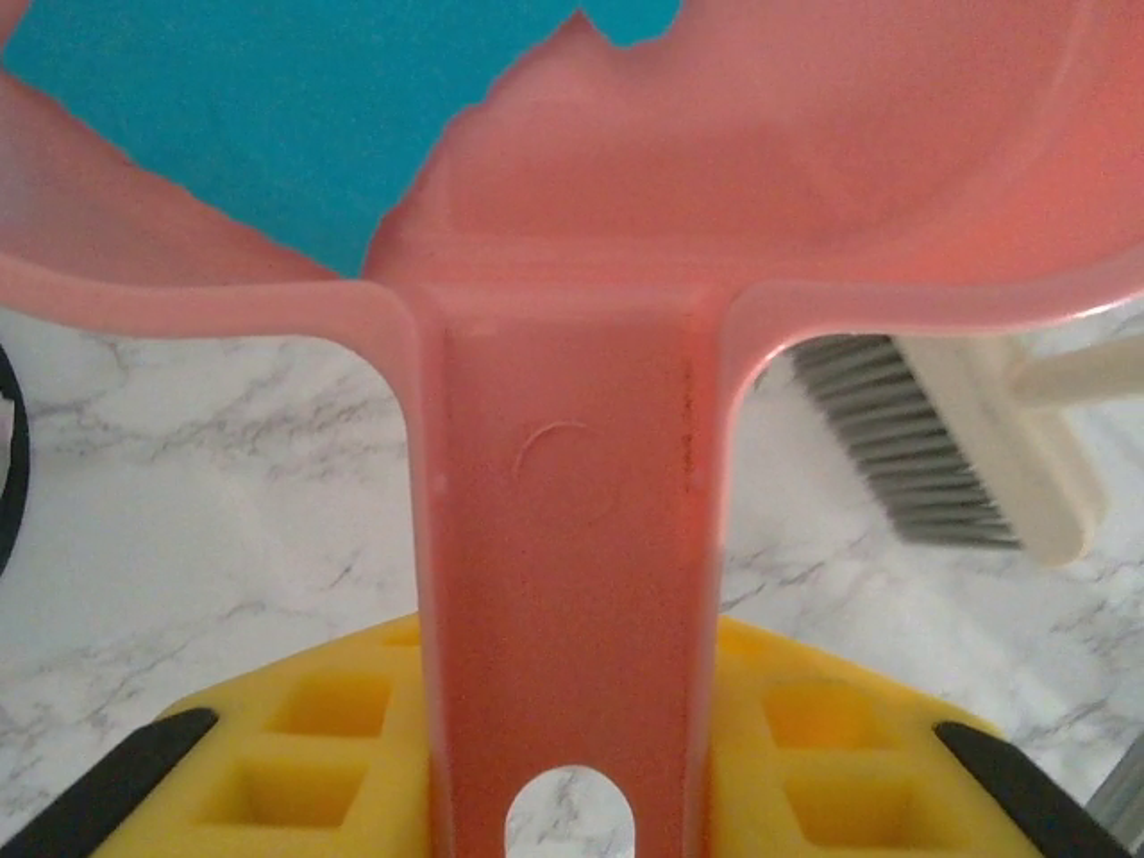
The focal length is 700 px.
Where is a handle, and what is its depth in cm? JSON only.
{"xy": [1098, 374], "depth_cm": 22.8}
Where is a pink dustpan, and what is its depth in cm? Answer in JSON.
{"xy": [789, 170], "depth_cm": 8.5}
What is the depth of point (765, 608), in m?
0.365
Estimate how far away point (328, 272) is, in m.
0.091
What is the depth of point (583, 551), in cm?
6.2
